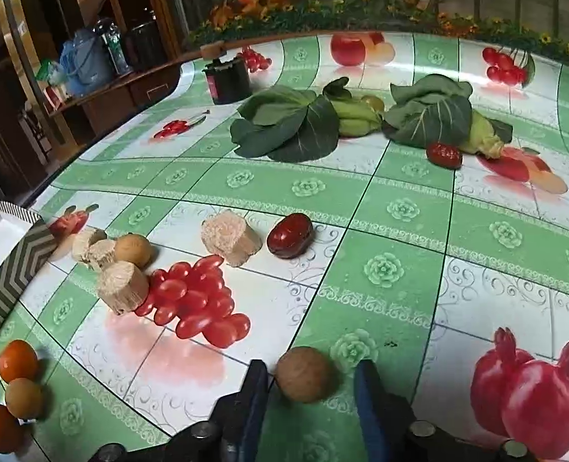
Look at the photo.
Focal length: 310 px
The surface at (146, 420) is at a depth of 4.6 inches.
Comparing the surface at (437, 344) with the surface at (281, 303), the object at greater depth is the surface at (281, 303).
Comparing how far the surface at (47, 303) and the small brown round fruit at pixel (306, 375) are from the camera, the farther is the surface at (47, 303).
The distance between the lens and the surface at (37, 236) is 8.8 inches.
